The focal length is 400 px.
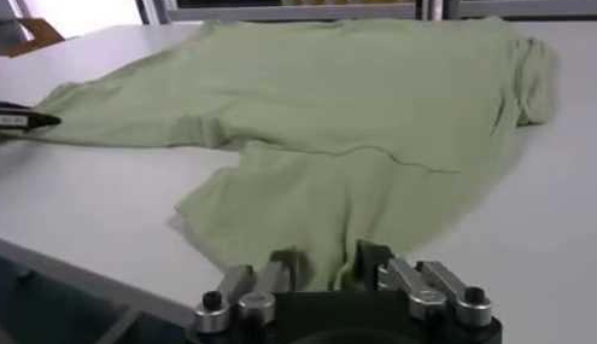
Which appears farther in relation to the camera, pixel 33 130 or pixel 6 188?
pixel 33 130

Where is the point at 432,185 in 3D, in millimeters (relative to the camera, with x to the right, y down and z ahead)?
(97, 10, 285)

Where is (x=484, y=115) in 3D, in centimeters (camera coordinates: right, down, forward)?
(17.0, -5.2, 35.6)

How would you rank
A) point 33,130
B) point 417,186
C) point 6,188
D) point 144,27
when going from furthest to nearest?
point 144,27 > point 33,130 > point 6,188 > point 417,186

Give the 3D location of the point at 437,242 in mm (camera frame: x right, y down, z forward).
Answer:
(88, 44, 249)

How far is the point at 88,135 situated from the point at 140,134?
60mm

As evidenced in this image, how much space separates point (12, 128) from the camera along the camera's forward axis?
441 millimetres

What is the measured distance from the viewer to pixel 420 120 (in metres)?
0.361

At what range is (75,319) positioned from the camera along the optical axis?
129.2 centimetres

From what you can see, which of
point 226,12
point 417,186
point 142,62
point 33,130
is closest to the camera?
point 417,186

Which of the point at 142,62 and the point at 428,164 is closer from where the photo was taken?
the point at 428,164

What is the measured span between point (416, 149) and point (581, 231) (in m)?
0.129

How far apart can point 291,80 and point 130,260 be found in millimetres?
300

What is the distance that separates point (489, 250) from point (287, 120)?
0.724 feet

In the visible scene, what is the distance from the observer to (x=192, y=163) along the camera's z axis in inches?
14.40

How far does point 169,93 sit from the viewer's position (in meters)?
0.505

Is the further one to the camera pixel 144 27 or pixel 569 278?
pixel 144 27

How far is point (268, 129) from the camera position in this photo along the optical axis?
14.64 inches

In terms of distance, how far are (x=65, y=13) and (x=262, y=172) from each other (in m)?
2.964

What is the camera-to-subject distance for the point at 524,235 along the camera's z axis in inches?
9.58

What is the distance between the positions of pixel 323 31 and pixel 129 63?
1.013ft

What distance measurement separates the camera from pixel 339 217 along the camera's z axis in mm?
255

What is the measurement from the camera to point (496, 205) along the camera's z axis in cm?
26.9
